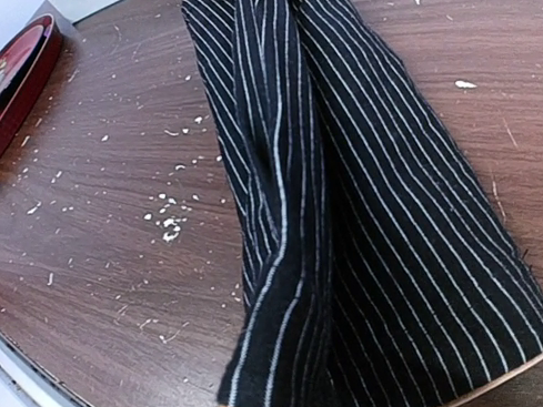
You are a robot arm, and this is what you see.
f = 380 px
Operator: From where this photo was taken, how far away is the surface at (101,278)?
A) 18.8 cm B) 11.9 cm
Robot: A)
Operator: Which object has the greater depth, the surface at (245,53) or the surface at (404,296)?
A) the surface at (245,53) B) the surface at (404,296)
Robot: A)
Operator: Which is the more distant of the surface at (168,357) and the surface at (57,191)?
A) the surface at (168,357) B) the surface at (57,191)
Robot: B)
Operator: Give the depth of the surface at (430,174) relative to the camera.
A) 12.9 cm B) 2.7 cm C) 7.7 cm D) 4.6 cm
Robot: A)
